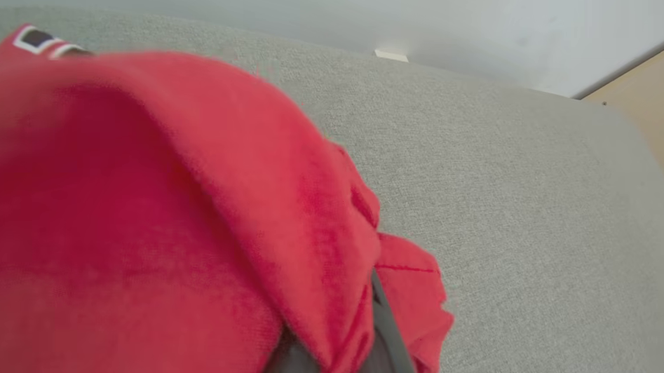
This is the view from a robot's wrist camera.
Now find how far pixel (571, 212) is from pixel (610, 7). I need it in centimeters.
47.9 centimeters.
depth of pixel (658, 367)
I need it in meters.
0.254 meters.
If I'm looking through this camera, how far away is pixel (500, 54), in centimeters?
64.1 centimeters.
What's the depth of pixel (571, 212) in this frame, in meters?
0.294 meters.
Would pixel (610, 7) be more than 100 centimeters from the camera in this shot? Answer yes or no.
No.
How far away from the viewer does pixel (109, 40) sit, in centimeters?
21.5 centimeters.
